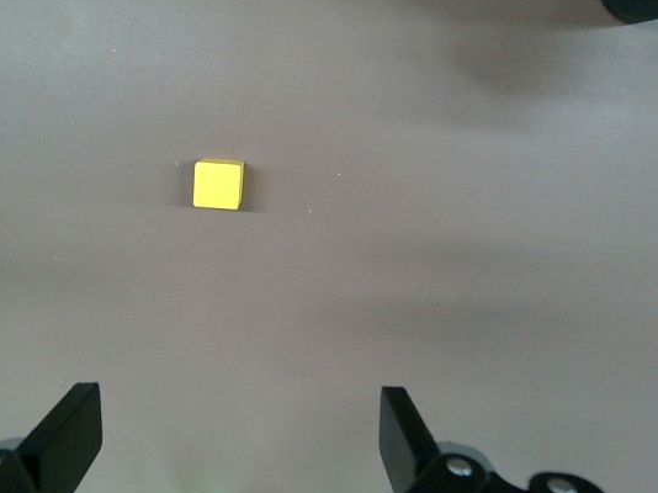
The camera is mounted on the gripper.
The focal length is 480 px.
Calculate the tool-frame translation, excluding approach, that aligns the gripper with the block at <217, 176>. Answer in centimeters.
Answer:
The alignment correction needed for the block at <217, 176> in the gripper's frame is 5.0 cm to the left and 7.0 cm up.
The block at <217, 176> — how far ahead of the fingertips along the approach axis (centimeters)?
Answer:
36.4 cm.
